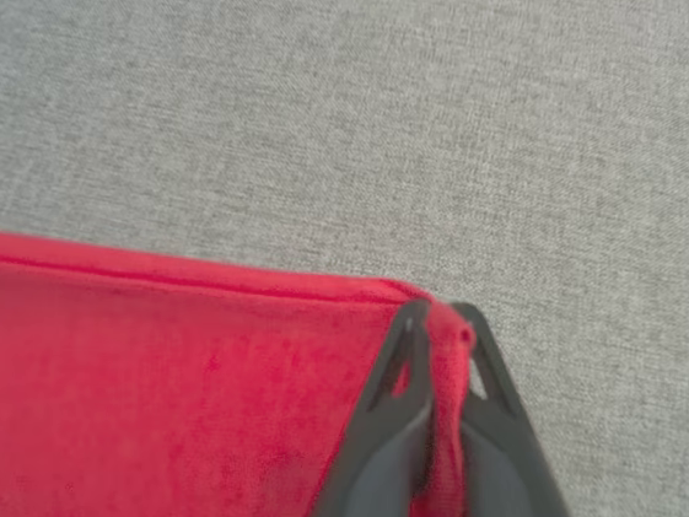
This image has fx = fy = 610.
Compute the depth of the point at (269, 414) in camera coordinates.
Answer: Approx. 5.3 in.
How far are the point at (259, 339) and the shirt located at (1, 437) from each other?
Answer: Approx. 2.3 in.
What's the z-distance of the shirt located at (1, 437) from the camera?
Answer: Approx. 5.4 in.
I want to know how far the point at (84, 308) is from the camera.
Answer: Approx. 5.8 in.
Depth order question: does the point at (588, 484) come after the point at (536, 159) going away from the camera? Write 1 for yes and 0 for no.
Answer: 0
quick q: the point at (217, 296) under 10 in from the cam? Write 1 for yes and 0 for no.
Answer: 1
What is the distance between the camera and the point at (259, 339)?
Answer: Approx. 5.5 in.
